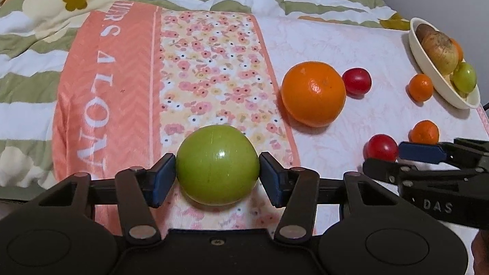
[request] From the camera's view, a person staring at the red tomato seen at (x=358, y=81) hears 'look at the green apple seen at (x=217, y=161)'. Which way do they turn, right or left?
[reply] left
[request] If a scanner swept across the photo starting from its left edge, which would it reach first, the green apple seen at (x=217, y=161) or the red tomato seen at (x=358, y=81)?
[reply] the green apple
[request] Would the red tomato seen at (x=358, y=81) need a longer hook than the green apple seen at (x=217, y=161) to pull it in to the camera?
[reply] yes
